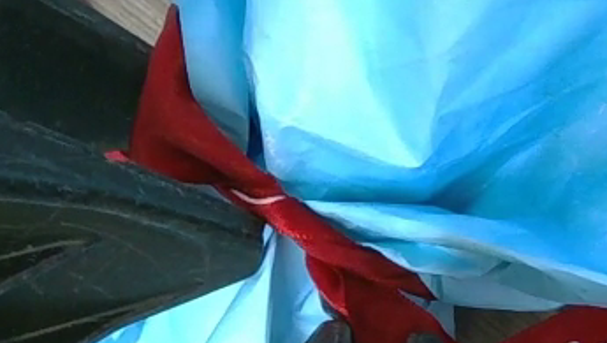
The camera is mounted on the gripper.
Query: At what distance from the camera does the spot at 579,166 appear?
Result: 4.8 in
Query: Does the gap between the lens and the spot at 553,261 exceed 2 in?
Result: yep
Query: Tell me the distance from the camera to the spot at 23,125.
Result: 4.4 in
